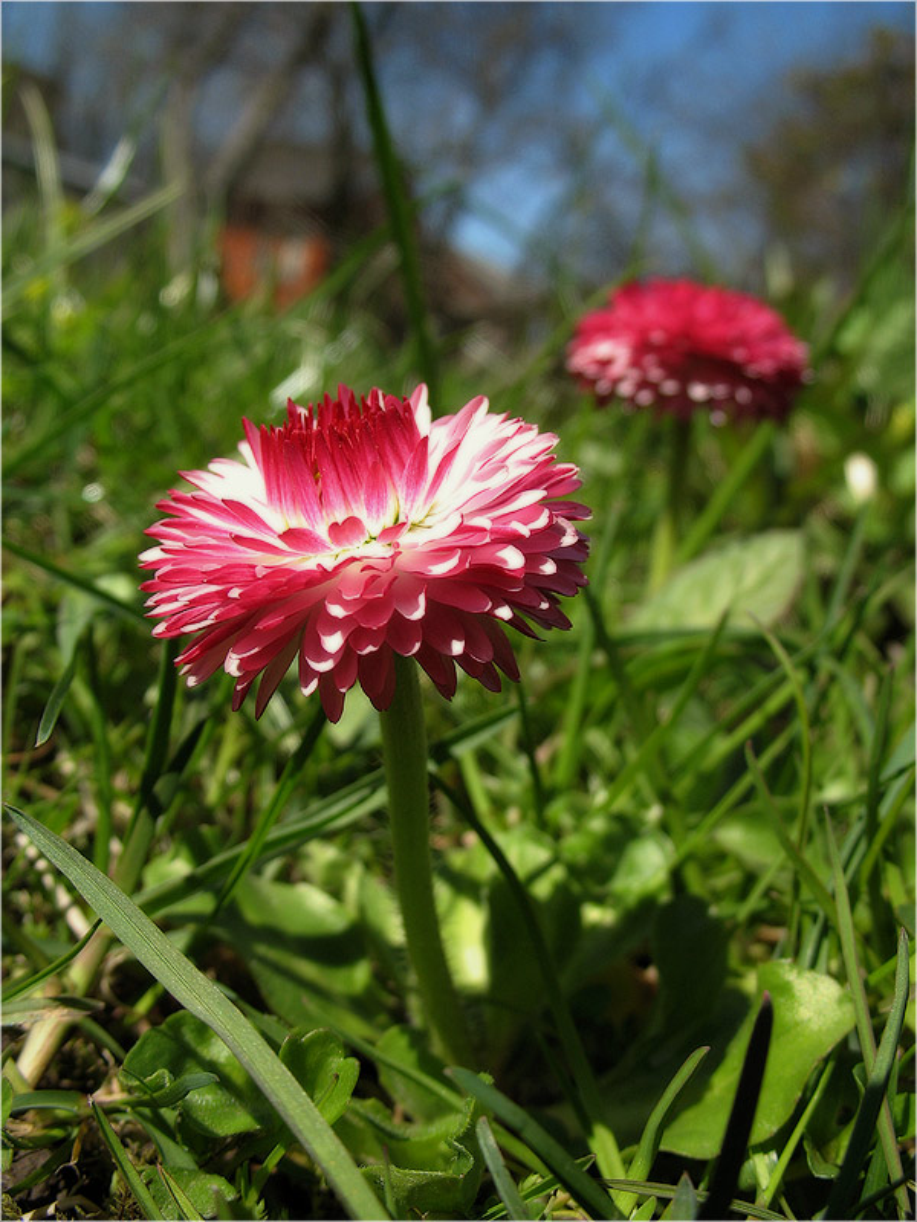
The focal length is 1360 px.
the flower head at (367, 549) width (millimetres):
40
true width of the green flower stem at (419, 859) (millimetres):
3
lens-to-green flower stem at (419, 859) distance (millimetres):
131
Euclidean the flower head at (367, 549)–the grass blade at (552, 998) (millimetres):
49
